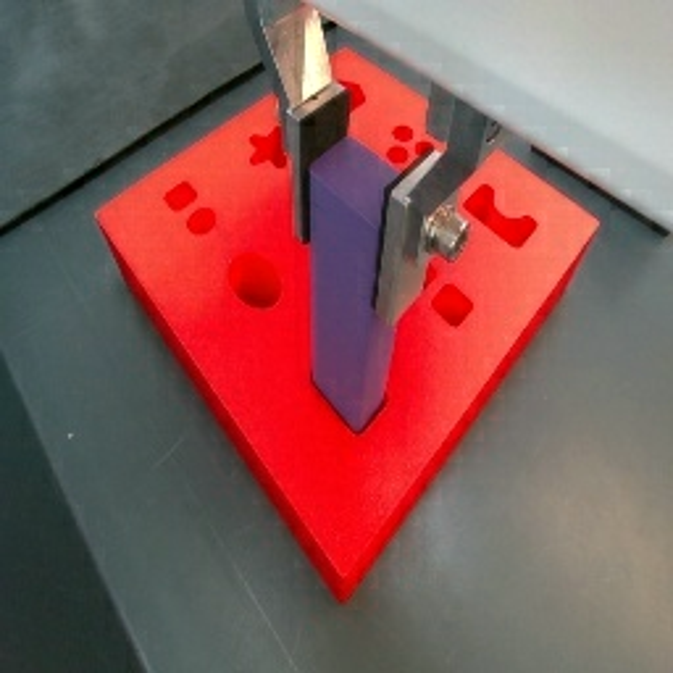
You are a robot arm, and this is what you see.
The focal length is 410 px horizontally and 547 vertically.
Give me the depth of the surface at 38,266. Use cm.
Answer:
Approximately 30.7 centimetres.
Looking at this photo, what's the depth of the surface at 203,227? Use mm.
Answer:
Depth: 266 millimetres.
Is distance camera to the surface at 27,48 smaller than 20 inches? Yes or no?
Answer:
yes
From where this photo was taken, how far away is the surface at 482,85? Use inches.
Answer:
2.7 inches, roughly.
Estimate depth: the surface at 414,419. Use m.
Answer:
About 0.195 metres.
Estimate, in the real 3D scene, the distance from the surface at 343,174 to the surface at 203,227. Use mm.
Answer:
Roughly 160 millimetres in a straight line.
